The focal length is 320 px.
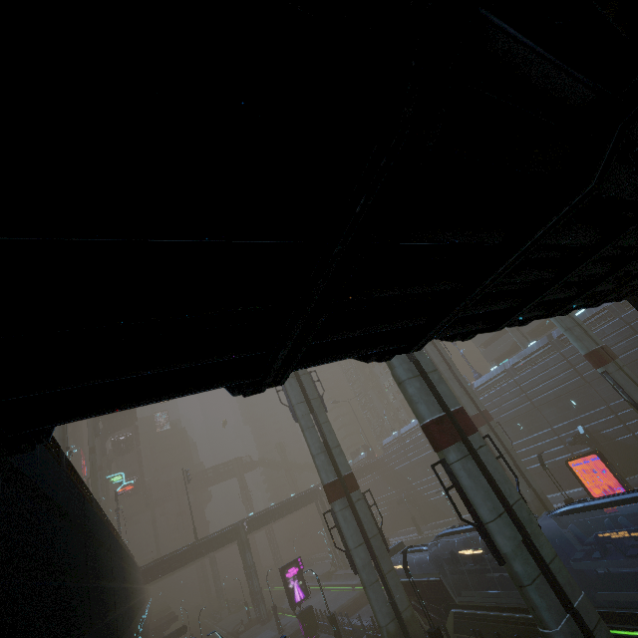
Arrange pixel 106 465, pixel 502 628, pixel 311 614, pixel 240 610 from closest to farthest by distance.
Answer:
pixel 502 628 → pixel 311 614 → pixel 240 610 → pixel 106 465

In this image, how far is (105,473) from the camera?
6556 centimetres

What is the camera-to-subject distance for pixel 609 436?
30.3 m

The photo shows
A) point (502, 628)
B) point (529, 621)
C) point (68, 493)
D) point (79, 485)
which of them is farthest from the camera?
point (502, 628)

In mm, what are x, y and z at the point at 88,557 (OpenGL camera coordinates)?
(-5431, -5619, -7508)

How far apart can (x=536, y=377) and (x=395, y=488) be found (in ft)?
112

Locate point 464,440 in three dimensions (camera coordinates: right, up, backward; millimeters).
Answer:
(5570, -4651, -12250)

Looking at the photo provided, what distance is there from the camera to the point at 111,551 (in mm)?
12430

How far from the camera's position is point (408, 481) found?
54125 mm

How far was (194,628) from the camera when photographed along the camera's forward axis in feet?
204

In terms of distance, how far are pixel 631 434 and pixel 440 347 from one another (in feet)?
59.8

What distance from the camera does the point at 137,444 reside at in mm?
70188

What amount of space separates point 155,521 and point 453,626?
257ft

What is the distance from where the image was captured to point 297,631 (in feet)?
107

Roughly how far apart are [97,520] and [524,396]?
132 ft

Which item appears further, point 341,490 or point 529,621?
point 341,490

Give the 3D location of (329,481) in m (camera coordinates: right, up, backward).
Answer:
(0.65, -10.15, -19.88)

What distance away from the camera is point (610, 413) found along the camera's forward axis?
30.0 metres

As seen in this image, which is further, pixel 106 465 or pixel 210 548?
pixel 106 465

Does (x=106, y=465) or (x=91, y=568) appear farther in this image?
(x=106, y=465)

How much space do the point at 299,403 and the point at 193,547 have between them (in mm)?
34820

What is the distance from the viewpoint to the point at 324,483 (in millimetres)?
19922

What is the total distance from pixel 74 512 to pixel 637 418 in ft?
133
